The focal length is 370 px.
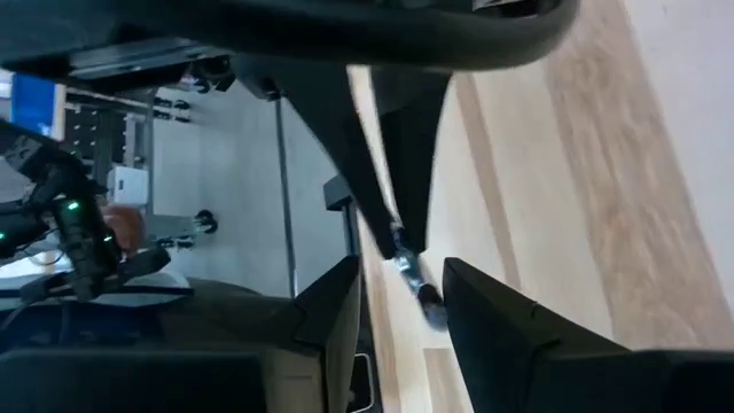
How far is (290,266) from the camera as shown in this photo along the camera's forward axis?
1920 mm

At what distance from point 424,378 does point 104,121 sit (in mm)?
3361

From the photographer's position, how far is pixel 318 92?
0.107m

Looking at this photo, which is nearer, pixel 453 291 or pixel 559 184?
pixel 453 291

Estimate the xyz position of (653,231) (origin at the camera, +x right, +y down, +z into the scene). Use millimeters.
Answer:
(140, 11, 181)

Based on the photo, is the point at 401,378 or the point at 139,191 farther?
the point at 139,191

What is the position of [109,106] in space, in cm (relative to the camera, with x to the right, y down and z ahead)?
(-200.9, -79.4, 287.2)

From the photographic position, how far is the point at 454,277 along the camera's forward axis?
93 millimetres

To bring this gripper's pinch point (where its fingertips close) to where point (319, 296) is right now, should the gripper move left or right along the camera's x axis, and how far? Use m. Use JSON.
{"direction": "left", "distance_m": 0.021}

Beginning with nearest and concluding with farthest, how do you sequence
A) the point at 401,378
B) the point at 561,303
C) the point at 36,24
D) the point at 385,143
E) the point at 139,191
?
the point at 36,24 → the point at 385,143 → the point at 561,303 → the point at 401,378 → the point at 139,191

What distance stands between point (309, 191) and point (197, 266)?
64.38 inches

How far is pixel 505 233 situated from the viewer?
238 millimetres

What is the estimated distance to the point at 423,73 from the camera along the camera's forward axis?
0.113m

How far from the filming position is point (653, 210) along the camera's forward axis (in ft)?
0.595

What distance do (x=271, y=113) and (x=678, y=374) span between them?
89.63 inches

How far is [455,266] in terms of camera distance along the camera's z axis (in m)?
0.097

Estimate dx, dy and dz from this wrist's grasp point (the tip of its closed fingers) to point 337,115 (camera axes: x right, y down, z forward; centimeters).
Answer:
(-2.0, -4.6, 0.3)

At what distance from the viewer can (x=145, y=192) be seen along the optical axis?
263.7 centimetres

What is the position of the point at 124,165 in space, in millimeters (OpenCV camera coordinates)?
(-1833, -320, 2783)

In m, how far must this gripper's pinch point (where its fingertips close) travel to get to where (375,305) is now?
0.224

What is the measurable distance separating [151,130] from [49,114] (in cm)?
75.7

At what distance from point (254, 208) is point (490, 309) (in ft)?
7.567

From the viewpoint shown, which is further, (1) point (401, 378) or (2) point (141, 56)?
(1) point (401, 378)

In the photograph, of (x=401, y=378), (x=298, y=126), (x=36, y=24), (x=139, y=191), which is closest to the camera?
(x=36, y=24)

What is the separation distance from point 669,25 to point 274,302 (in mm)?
979

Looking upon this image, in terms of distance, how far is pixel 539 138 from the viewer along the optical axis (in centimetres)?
22.6

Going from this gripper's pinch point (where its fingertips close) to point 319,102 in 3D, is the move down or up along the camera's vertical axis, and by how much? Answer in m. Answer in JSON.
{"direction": "up", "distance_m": 0.049}
